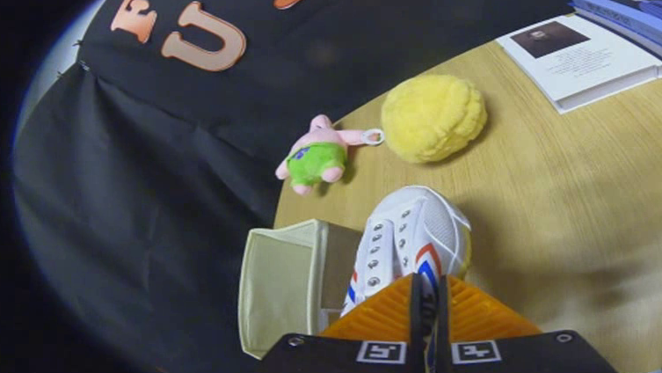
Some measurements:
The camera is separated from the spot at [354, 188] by 55.3 centimetres.
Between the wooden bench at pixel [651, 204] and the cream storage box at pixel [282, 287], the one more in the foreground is the wooden bench.
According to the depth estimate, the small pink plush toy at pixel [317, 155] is 55.8 centimetres from the camera.
